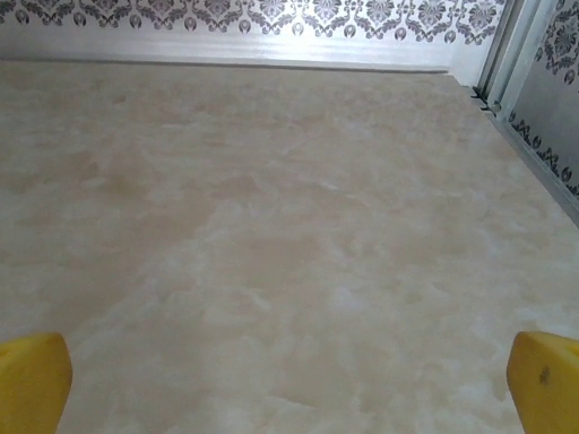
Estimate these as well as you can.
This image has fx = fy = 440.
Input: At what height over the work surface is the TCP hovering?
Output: 12.7 cm
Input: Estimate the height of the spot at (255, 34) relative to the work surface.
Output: 3.3 cm
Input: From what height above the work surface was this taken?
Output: 21.3 cm
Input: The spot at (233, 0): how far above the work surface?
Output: 7.0 cm
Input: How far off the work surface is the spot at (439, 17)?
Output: 6.3 cm
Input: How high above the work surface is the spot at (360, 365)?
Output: 0.0 cm
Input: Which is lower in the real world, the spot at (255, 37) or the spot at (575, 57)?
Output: The spot at (255, 37)
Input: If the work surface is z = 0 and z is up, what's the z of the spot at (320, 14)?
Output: 5.9 cm
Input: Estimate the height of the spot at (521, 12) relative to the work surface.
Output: 8.2 cm
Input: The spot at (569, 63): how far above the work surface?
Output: 5.5 cm
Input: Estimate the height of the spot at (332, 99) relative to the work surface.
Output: 0.0 cm
